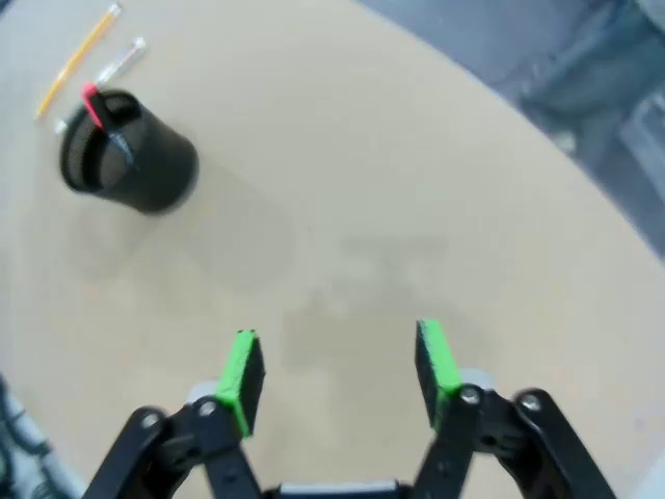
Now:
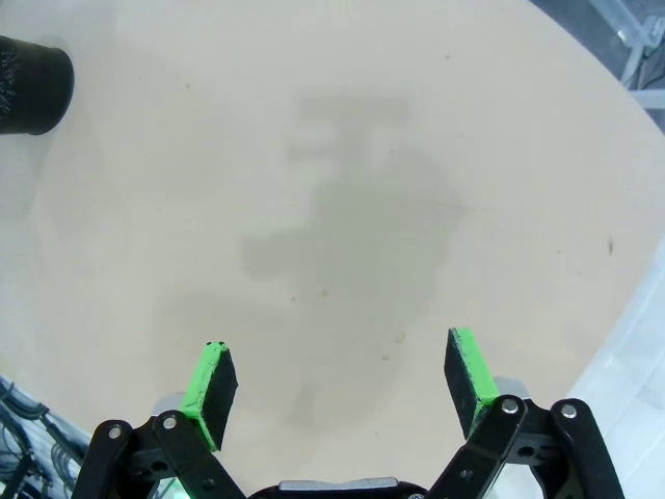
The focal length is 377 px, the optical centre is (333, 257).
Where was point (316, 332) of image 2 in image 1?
[367, 477]
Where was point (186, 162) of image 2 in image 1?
[290, 297]
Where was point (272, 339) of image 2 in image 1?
[324, 475]
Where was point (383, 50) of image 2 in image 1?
[488, 239]
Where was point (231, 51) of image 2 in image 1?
[356, 207]
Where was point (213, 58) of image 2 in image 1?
[339, 209]
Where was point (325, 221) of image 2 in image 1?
[404, 383]
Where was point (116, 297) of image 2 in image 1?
[181, 395]
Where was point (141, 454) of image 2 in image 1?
on the gripper
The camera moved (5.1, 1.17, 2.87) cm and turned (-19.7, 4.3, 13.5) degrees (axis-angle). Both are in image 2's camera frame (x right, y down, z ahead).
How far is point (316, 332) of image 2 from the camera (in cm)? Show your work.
Match in image 1: (367, 477)
Lens distortion: too large to triangulate
Depth ≈ 30.8 cm
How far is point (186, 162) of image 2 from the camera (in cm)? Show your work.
Match in image 1: (290, 297)
Lens distortion: too large to triangulate
Depth ≈ 26.6 cm
